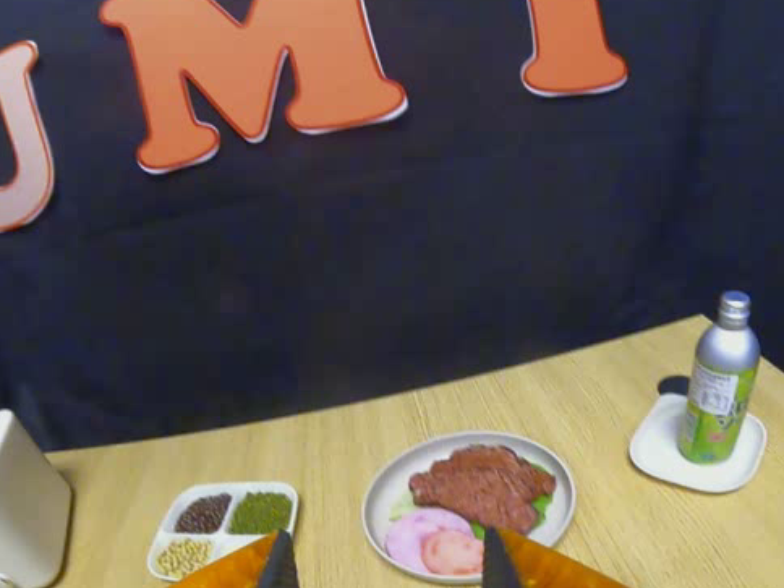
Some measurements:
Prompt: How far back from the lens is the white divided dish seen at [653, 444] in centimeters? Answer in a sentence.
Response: I'd say 51 centimeters.

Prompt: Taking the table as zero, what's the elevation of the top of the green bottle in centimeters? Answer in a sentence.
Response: Its top is 19 centimeters up.

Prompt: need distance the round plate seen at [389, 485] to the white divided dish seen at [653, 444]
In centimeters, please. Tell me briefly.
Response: About 29 centimeters apart.

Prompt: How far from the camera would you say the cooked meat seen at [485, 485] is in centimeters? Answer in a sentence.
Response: The depth is 48 centimeters.

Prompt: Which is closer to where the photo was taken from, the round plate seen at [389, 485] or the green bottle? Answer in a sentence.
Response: The green bottle is nearer.

